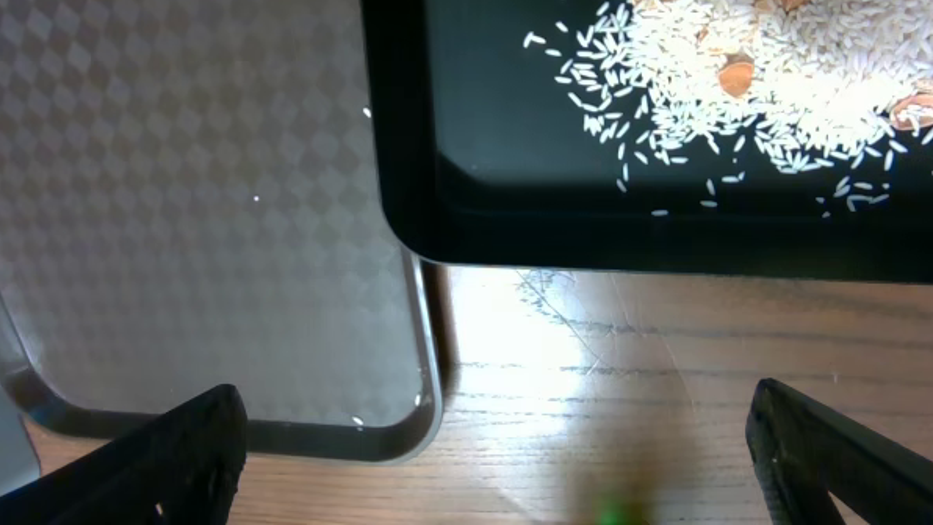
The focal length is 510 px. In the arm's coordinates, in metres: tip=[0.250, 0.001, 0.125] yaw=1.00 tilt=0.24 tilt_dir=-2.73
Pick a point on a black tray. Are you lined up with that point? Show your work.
Black tray: at (500, 193)
Where the gripper would land: (547, 242)
Gap right in the image ≈ -0.023 m
Gap up in the image ≈ 0.016 m
Image right, in the arm's axes = (cos(yaw), sin(yaw)) = (cos(1.00), sin(1.00)) = (0.540, 0.841)
Image up, in the arm's axes = (-sin(yaw), cos(yaw)) = (-0.841, 0.540)
Move = gap right · image right + gap up · image up = -0.023 · (0.540, 0.841) + 0.016 · (-0.841, 0.540) = (-0.026, -0.011) m
Goal = tip + move = (0.250, 0.001) + (-0.026, -0.011) = (0.224, -0.010) m
Distance to move = √((-0.026)² + (-0.011)²) = 0.028 m
Lined up (within 0.02 m)? 0.028 ≥ 0.02, so no
